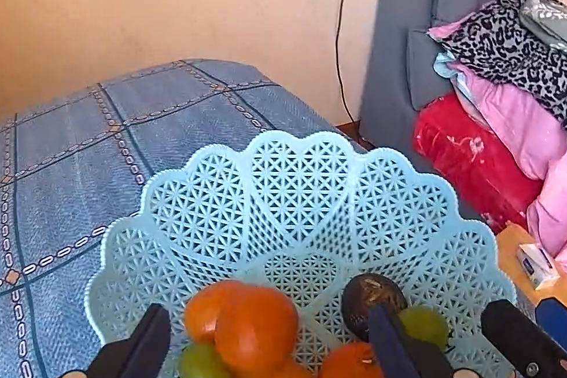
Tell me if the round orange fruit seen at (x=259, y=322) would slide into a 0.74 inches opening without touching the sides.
no
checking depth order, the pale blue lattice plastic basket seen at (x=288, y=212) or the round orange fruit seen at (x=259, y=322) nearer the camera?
the round orange fruit
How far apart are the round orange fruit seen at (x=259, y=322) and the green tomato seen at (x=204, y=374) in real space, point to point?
roughly 1.4 inches
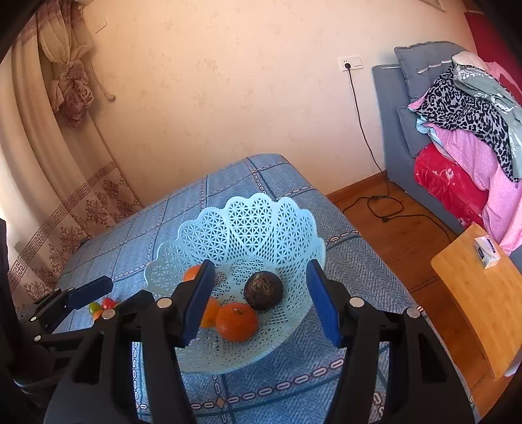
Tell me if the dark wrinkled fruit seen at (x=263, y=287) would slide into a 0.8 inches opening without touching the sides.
no
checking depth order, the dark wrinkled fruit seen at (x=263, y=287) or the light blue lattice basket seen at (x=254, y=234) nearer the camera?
the dark wrinkled fruit
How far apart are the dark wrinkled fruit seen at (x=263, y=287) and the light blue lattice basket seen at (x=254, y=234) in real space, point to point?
roughly 3.5 inches
